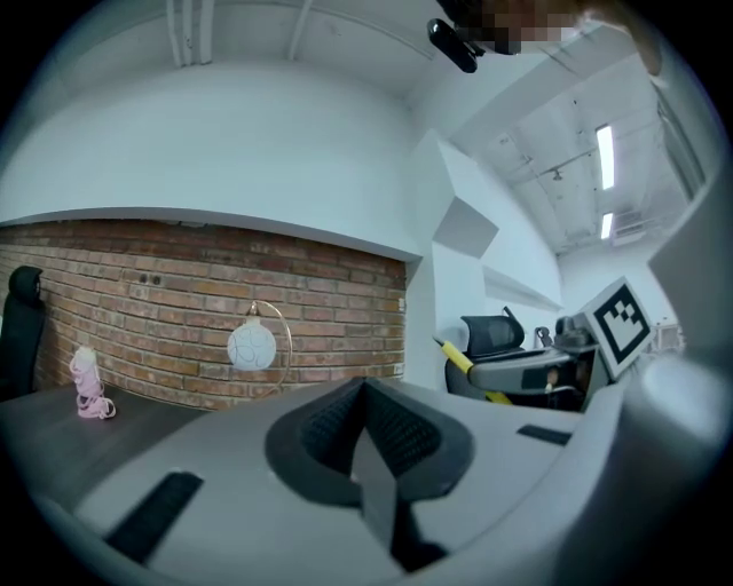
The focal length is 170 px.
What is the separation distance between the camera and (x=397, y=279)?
843 millimetres

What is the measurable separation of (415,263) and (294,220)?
1.824 feet

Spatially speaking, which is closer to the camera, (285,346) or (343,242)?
(285,346)

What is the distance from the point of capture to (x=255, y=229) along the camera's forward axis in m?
0.538

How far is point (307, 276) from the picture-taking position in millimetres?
654

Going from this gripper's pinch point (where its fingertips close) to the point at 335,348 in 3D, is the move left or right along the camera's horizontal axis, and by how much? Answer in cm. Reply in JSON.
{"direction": "left", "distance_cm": 13.1}

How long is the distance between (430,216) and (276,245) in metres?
0.669

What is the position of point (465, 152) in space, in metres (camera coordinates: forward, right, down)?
(0.816, 0.619, -0.877)

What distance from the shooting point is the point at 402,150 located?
86.2 centimetres

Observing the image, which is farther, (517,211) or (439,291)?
(517,211)

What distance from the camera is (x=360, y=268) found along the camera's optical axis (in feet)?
2.495

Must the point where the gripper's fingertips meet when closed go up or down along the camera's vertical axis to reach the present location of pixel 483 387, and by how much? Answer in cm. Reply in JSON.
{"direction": "down", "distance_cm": 3.9}

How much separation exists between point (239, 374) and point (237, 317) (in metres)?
0.201

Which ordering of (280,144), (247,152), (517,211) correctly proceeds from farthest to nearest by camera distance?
(517,211), (280,144), (247,152)

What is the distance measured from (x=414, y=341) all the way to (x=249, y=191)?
0.874m

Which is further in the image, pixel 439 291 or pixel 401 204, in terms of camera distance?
pixel 401 204

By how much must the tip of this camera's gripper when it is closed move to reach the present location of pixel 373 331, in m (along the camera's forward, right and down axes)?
(0.631, 0.025, 0.115)

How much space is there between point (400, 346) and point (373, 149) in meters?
1.014

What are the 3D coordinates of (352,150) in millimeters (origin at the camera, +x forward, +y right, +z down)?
(686, -68, -679)

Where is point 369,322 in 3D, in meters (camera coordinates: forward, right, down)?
(0.739, 0.013, 0.128)

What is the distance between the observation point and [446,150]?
27.11 inches

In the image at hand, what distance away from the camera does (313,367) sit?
604mm

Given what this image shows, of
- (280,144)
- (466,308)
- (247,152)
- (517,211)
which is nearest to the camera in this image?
(247,152)

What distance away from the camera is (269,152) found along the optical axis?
512 millimetres

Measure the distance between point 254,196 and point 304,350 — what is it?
22.42 inches

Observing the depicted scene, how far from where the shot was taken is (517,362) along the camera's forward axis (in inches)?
4.66

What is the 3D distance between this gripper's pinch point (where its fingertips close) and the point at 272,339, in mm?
421
